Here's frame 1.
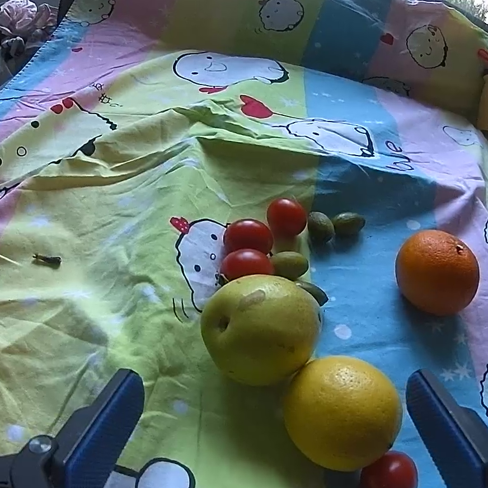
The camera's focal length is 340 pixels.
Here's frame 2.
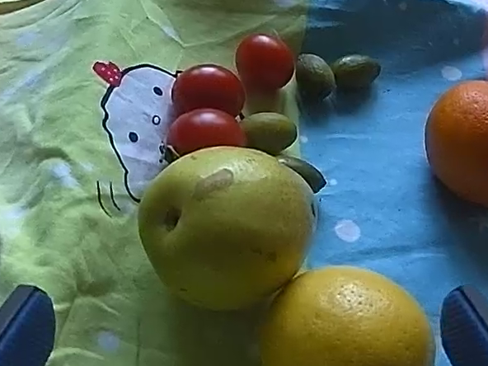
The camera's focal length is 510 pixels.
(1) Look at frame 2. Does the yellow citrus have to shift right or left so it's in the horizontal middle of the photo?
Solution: left
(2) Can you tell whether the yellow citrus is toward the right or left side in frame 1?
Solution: right
